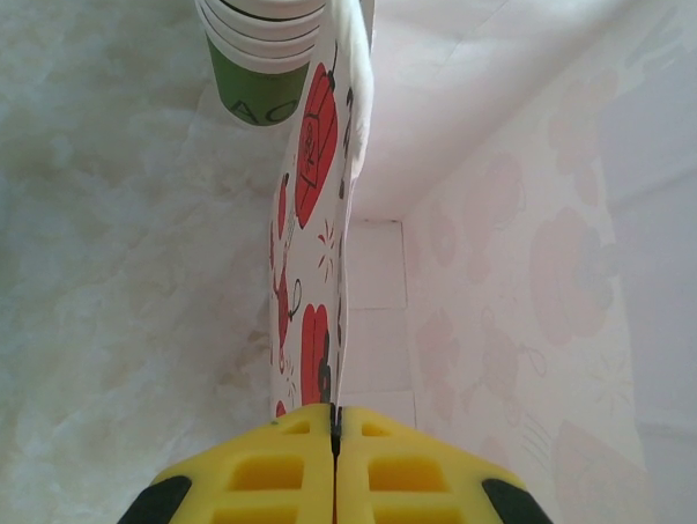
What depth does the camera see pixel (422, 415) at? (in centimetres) 30.2
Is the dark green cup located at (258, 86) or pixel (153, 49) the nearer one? dark green cup located at (258, 86)
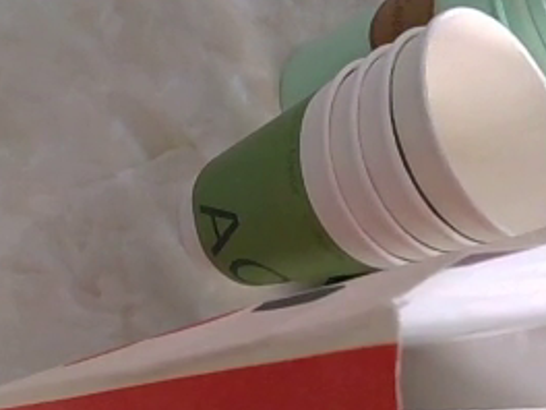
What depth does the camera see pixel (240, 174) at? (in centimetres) 35.3
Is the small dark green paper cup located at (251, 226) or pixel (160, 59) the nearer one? small dark green paper cup located at (251, 226)
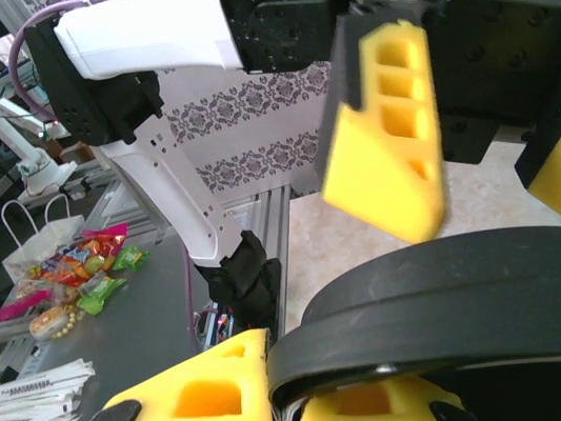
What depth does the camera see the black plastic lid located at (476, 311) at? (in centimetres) 4.9
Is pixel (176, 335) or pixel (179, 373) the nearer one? pixel (179, 373)
